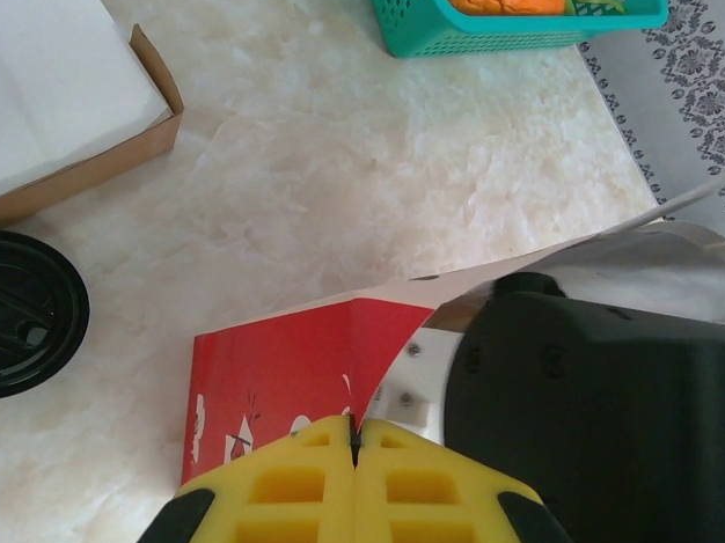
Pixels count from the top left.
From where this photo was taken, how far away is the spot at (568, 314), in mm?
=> Somewhere near 84 mm.
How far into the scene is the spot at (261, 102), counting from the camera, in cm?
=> The camera is 36.7 cm from the spot at (261, 102).
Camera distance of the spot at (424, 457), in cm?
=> 7.4 cm or so.
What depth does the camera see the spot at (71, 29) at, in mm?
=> Roughly 264 mm.
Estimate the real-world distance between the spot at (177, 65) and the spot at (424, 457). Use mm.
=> approx 356 mm
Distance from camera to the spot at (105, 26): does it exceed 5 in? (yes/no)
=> Yes.
